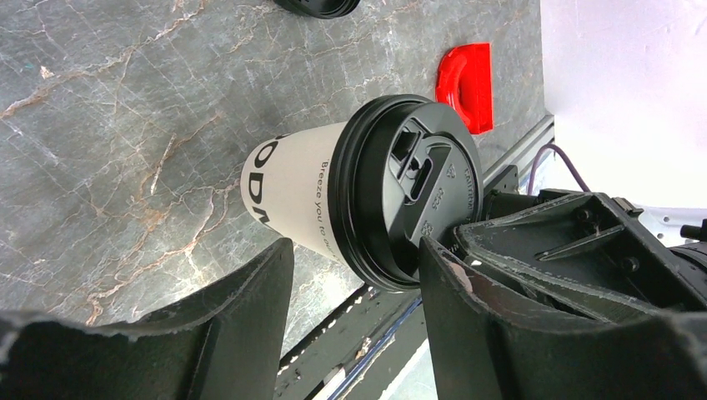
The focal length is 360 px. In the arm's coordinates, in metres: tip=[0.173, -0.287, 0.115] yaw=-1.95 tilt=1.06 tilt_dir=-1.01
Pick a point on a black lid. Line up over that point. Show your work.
Black lid: at (406, 189)
Spot straight below the gripper: (354, 246)
Gap right in the picture ~ 0.018 m
Gap up in the picture ~ 0.023 m
Picture right, in the arm's axes = (cos(yaw), sin(yaw)) = (cos(-1.95), sin(-1.95)) = (-0.370, -0.929)
Picture up, in the arm's axes = (-sin(yaw), cos(yaw)) = (0.929, -0.370)
Move = gap right * picture right + gap up * picture up = 0.018 * (-0.370, -0.929) + 0.023 * (0.929, -0.370) = (0.015, -0.025) m
Target = tip + move = (0.173, -0.287) + (0.015, -0.025) = (0.188, -0.312) m
Length of the move = sqrt(0.015**2 + (-0.025)**2) = 0.029 m
Lined up before the move (within 0.02 m)? 0.029 >= 0.02, so no
